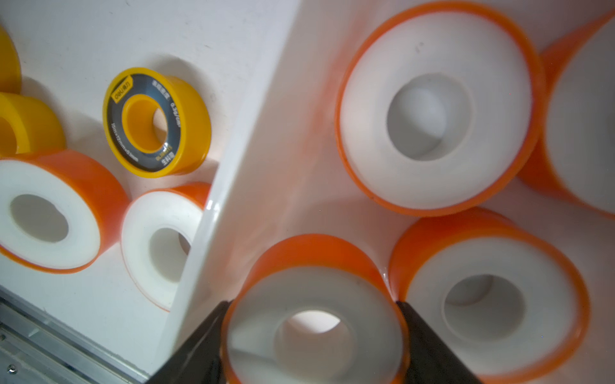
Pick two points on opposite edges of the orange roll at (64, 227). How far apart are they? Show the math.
True size ≈ 7.3 cm
Edges: (64, 149), (64, 273)
Size in pixels = 273 - 149 = 124 px
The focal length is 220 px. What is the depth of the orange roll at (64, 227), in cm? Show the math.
Depth = focal length × true size / size in pixels = 220 × 7.3 / 124 = 13.0 cm
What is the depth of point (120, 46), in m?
0.13
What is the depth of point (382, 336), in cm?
7.2
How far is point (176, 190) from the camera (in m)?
0.11
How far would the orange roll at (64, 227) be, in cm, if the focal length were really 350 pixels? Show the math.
Depth = focal length × true size / size in pixels = 350 × 7.3 / 124 = 20.6 cm
